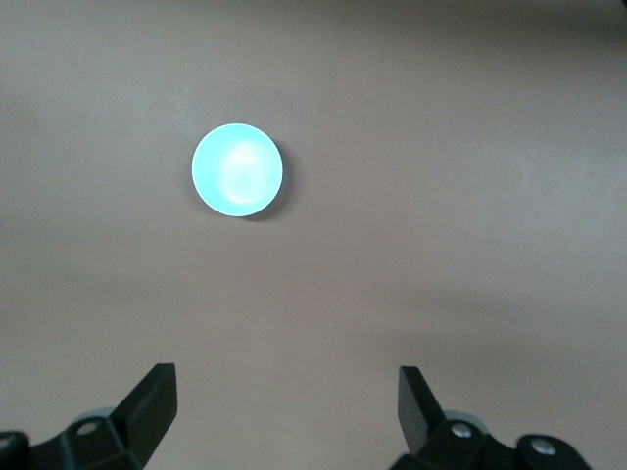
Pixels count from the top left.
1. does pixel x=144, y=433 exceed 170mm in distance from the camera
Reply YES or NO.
NO
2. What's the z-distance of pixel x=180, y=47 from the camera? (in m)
Approx. 0.523m
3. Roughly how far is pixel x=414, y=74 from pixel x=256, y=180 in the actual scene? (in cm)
Approx. 26.1cm
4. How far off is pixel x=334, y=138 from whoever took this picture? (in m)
Approx. 0.528m
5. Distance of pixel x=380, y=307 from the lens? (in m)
Approx. 0.552m
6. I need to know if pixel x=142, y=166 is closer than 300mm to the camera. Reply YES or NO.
NO
